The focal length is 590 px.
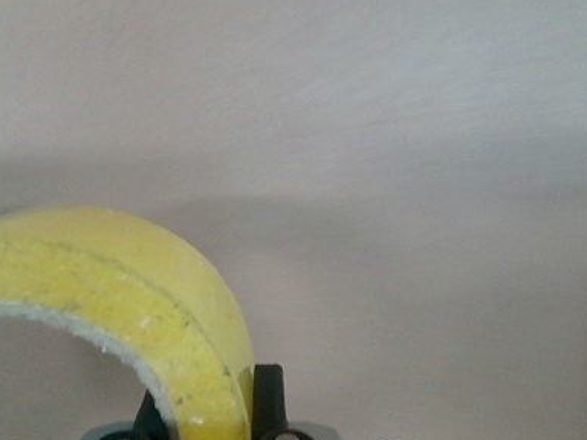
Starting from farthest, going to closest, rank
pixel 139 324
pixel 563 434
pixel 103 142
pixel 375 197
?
pixel 563 434, pixel 375 197, pixel 103 142, pixel 139 324

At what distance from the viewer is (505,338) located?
0.27 meters

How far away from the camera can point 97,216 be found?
17.5cm

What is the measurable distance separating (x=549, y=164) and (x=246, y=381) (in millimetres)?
181

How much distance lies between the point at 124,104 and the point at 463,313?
0.17 metres

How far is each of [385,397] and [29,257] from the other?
19.2 centimetres

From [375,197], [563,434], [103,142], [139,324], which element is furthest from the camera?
[563,434]

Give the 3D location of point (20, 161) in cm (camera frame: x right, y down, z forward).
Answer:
(-10.8, -2.3, 22.6)

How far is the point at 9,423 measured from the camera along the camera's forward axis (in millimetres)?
241

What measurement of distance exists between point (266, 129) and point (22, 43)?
102 mm

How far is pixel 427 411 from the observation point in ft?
0.89

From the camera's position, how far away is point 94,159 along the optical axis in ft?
0.76

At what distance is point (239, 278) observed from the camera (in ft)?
0.81

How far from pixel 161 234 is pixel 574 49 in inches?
7.67

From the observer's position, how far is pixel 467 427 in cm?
27.4

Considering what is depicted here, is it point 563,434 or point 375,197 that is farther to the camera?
point 563,434

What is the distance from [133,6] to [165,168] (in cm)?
6.5

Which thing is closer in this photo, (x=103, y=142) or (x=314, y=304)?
(x=103, y=142)

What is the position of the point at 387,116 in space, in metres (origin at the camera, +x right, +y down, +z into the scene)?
(0.039, -0.043, 0.247)

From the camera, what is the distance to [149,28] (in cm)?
22.6

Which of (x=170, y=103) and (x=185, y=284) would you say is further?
(x=170, y=103)

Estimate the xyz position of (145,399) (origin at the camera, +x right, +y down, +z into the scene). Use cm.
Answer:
(-3.5, 4.2, 13.9)

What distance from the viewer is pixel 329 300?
0.26 meters
